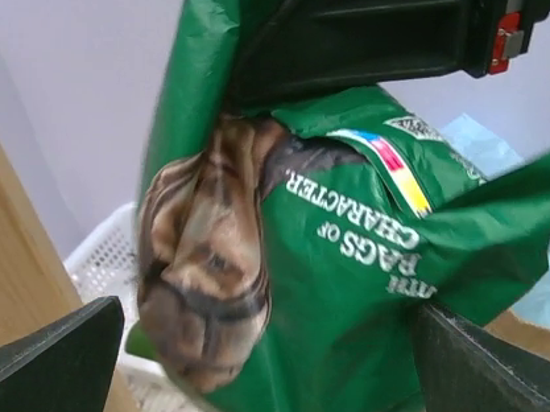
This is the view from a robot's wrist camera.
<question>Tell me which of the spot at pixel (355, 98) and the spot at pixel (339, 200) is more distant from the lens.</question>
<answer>The spot at pixel (355, 98)</answer>
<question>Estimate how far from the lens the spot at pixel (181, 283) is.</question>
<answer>Roughly 16.3 cm</answer>
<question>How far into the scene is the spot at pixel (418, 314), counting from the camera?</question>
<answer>Roughly 13.8 cm</answer>
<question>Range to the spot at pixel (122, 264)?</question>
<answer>Roughly 78.2 cm</answer>
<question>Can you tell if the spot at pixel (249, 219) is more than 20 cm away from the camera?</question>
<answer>No</answer>
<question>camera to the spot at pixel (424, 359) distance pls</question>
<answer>Roughly 13.3 cm</answer>
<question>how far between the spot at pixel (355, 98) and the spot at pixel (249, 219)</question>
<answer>Roughly 5.5 cm</answer>
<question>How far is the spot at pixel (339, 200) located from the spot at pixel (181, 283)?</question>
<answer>Roughly 5.8 cm</answer>
